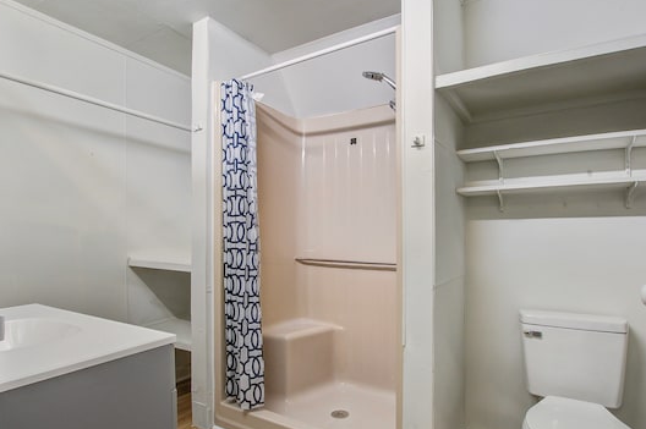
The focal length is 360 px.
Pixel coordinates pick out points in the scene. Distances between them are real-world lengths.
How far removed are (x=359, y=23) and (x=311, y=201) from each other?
1.22 metres

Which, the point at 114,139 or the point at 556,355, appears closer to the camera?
the point at 556,355

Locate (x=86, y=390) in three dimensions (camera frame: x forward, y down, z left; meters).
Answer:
(1.02, 0.51, 0.68)

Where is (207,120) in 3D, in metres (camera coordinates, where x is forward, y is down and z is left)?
(2.22, -0.57, 0.70)

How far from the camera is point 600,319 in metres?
1.56

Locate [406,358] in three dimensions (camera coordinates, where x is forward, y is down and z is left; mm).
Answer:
(1500, 624, -361)

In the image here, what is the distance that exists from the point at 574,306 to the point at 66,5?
3203mm

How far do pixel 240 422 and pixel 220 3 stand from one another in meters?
2.40

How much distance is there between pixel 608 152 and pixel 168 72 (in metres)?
2.97

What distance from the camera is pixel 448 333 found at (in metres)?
1.64

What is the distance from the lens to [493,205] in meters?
1.90

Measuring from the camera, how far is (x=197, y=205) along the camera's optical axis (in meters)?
2.22

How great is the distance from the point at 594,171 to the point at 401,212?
3.18ft

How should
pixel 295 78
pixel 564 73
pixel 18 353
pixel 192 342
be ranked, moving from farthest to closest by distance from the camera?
pixel 295 78, pixel 192 342, pixel 564 73, pixel 18 353

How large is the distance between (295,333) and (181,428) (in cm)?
86

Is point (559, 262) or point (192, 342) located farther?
point (192, 342)

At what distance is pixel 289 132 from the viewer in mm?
2709

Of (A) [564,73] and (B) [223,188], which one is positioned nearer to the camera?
(A) [564,73]

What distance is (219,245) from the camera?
2.14m

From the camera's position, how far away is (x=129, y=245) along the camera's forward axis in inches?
103

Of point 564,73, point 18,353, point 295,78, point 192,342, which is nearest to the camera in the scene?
point 18,353

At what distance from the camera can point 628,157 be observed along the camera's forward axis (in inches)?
59.9

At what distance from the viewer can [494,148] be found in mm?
1661
